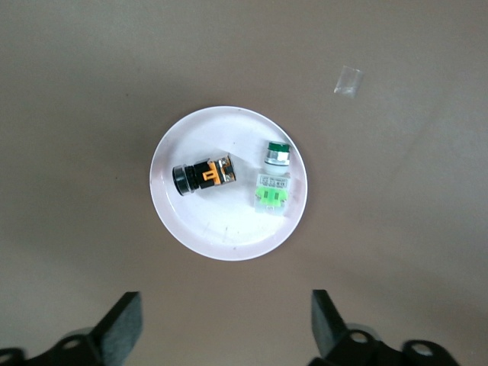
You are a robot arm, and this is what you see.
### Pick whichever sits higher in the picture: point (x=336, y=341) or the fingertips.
The fingertips are higher in the picture.

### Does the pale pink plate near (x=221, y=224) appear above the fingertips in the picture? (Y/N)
Y.

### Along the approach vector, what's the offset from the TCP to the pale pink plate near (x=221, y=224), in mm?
It's 211 mm.

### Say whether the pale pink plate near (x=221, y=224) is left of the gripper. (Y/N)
Y

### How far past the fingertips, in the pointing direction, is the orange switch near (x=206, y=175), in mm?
It's 164 mm.

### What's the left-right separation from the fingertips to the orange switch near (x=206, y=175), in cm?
Roughly 3.4 cm to the left for the orange switch near (x=206, y=175).

